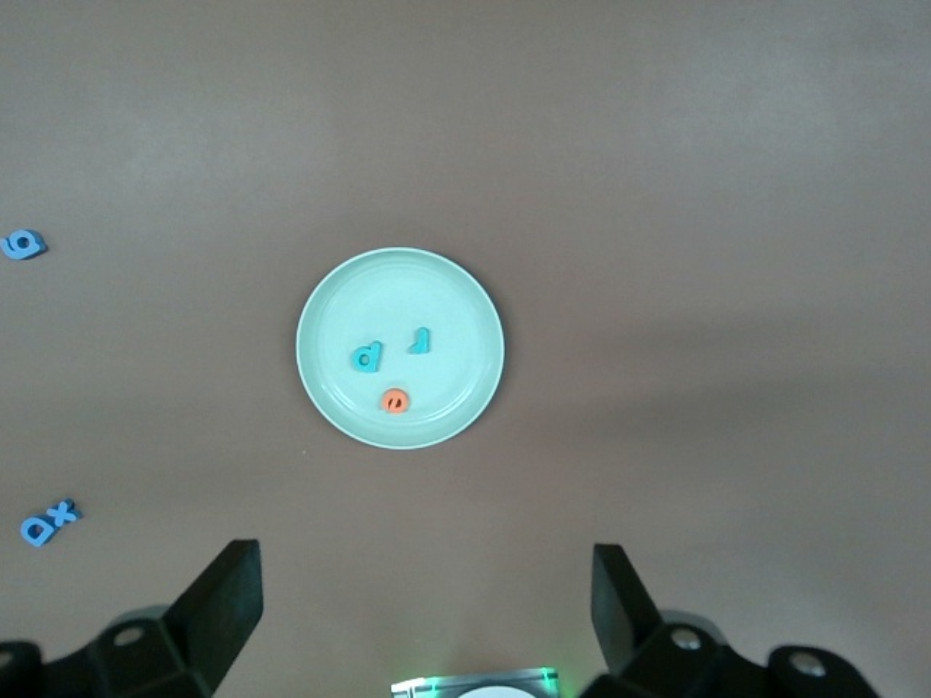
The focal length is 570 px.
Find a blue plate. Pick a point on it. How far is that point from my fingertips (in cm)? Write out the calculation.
Where the fingertips would meet: pixel (432, 556), depth: about 16.4 cm
Blue plate: pixel (399, 330), depth: about 55.8 cm
Ahead = object depth - fingertip depth = 55.8 - 16.4 = 39.4 cm
Right of the fingertips: about -5.8 cm
Down from the fingertips: about -8.0 cm
Total distance = sqrt(ahead^2 + right^2 + down^2) = sqrt(39.4^2 + (-5.8)^2 + (-8.0)^2) = 40.6 cm
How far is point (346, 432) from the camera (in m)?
0.56
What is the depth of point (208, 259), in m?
0.54
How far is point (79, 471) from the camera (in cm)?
58.8
